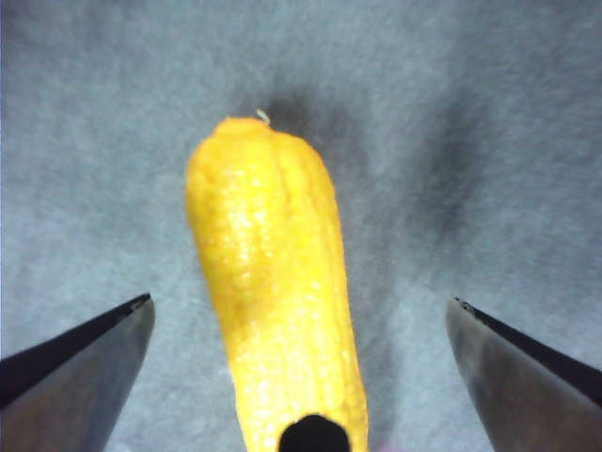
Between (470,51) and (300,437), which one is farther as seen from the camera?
(470,51)

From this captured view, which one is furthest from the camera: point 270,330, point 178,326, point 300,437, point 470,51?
point 178,326

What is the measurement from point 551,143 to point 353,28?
76mm

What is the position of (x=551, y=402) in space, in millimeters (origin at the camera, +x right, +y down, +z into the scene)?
(50, 37, 88)

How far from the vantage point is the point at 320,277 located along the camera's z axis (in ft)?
0.388

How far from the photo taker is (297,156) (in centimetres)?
11.5

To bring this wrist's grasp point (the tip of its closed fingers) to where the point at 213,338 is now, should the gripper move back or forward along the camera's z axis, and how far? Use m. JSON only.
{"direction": "forward", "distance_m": 0.037}

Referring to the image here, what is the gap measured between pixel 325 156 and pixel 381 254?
0.040 metres

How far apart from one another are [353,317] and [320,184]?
0.197 ft

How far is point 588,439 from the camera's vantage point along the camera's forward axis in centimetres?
7.8

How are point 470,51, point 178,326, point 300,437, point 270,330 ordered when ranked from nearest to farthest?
point 300,437, point 270,330, point 470,51, point 178,326

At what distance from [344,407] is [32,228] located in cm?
12.9

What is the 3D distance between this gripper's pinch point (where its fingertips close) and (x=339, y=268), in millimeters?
18

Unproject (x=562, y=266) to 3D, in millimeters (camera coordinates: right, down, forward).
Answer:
(88, 15, 148)

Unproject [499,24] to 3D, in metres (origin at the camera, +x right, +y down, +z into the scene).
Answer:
(0.062, -0.064, 0.138)

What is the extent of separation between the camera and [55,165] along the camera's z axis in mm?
153

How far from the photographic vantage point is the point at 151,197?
0.153m

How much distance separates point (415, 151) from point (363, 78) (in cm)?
3.0

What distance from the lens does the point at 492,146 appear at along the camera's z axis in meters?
0.143

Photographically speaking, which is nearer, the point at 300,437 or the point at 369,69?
the point at 300,437

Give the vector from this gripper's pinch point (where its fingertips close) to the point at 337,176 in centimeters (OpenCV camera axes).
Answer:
(0.9, -4.6, 2.5)

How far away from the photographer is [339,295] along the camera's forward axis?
12.4 centimetres

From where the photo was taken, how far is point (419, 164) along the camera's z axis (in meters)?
0.146

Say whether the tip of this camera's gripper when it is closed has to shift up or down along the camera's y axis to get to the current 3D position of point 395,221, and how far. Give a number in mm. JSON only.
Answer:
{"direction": "up", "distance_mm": 31}

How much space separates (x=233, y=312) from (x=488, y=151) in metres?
0.099

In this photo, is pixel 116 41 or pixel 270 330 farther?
pixel 116 41

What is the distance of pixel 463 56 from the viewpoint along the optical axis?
14.0 cm
